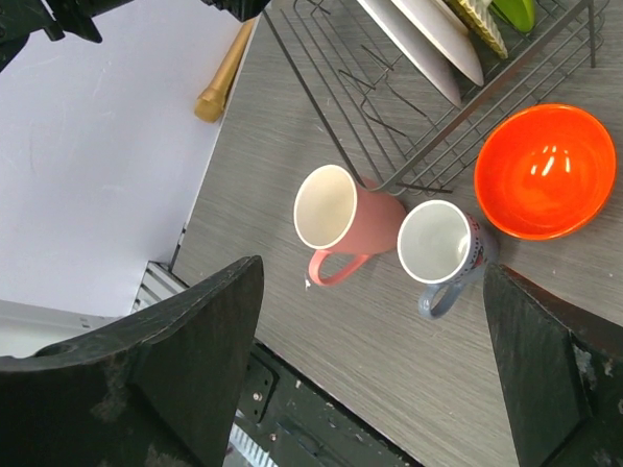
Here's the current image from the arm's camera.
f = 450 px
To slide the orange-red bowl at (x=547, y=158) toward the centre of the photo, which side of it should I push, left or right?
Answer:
right
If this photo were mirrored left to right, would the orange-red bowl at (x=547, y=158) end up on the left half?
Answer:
yes
